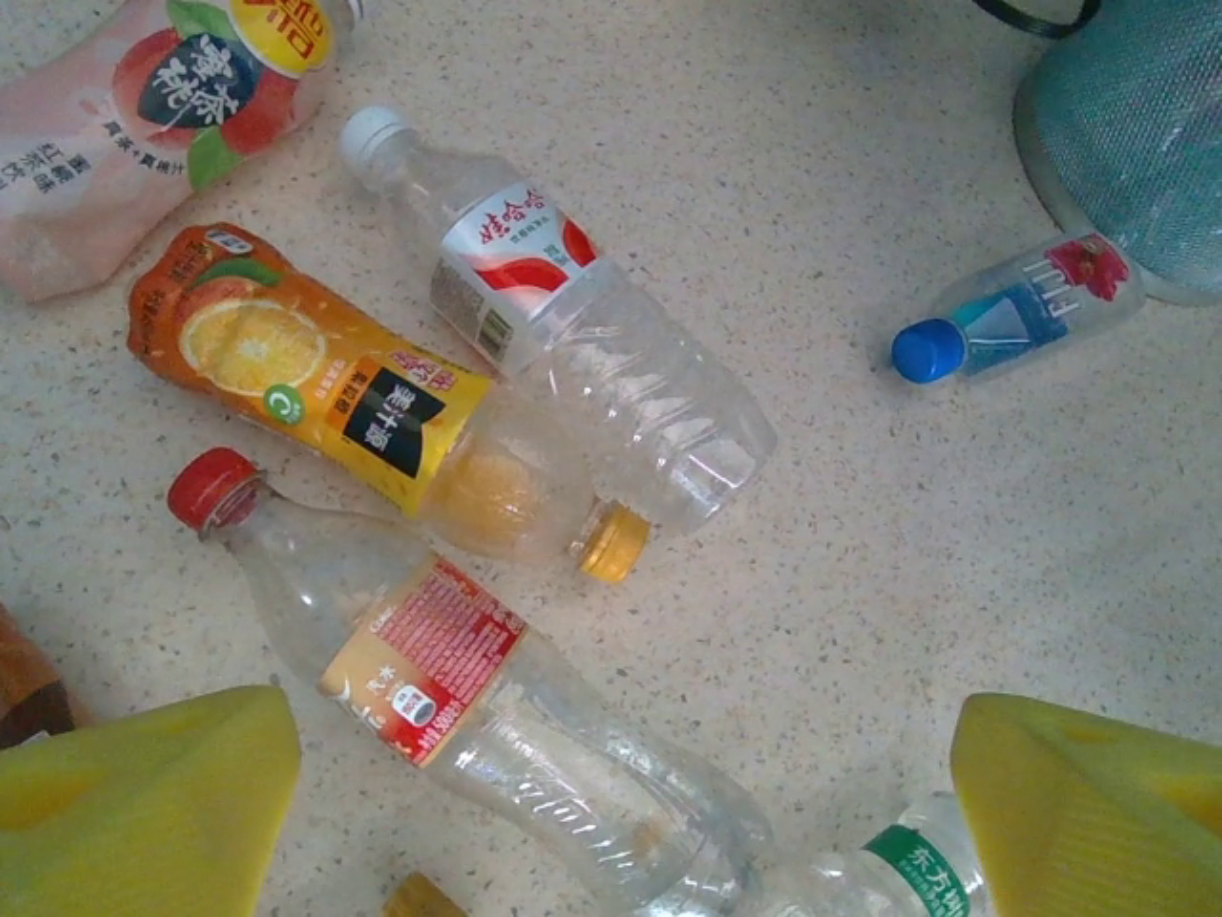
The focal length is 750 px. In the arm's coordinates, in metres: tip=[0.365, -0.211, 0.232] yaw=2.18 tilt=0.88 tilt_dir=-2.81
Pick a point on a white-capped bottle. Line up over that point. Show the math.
White-capped bottle: at (554, 306)
Where the gripper would land: (468, 735)
Gap right in the image ≈ 0.021 m
Gap up in the image ≈ 0.158 m
Image right, in the arm's axes = (cos(yaw), sin(yaw)) = (cos(2.18), sin(2.18)) = (-0.572, 0.820)
Image up, in the arm's axes = (-sin(yaw), cos(yaw)) = (-0.820, -0.572)
Move = gap right × image right + gap up × image up = 0.021 × (-0.572, 0.820) + 0.158 × (-0.820, -0.572) = (-0.142, -0.073) m
Goal = tip + move = (0.365, -0.211) + (-0.142, -0.073) = (0.223, -0.284) m
Length of the move = √((-0.142)² + (-0.073)²) = 0.160 m
Already lined up (within 0.02 m)? 0.160 ≥ 0.02, so no
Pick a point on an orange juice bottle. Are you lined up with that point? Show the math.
Orange juice bottle: at (325, 383)
Where the gripper would land: (468, 735)
Gap right in the image ≈ -0.059 m
Gap up in the image ≈ 0.117 m
Image right, in the arm's axes = (cos(yaw), sin(yaw)) = (cos(2.18), sin(2.18)) = (-0.572, 0.820)
Image up, in the arm's axes = (-sin(yaw), cos(yaw)) = (-0.820, -0.572)
Move = gap right × image right + gap up × image up = -0.059 × (-0.572, 0.820) + 0.117 × (-0.820, -0.572) = (-0.062, -0.115) m
Goal = tip + move = (0.365, -0.211) + (-0.062, -0.115) = (0.303, -0.326) m
Length of the move = √((-0.062)² + (-0.115)²) = 0.131 m
Lined up (within 0.02 m)? 0.131 ≥ 0.02, so no
